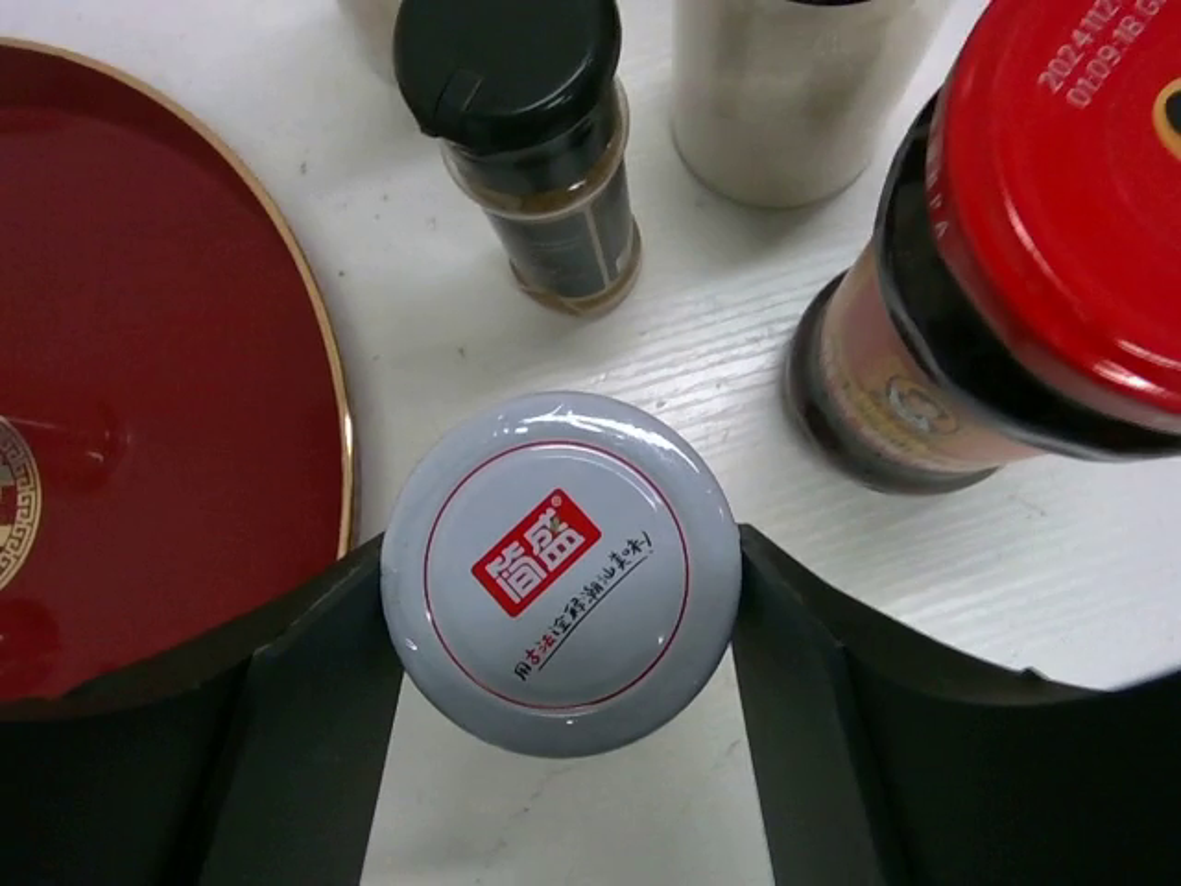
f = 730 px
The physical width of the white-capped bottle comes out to 6 cm.
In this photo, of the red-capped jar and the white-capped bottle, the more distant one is the white-capped bottle.
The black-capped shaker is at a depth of 12 cm.
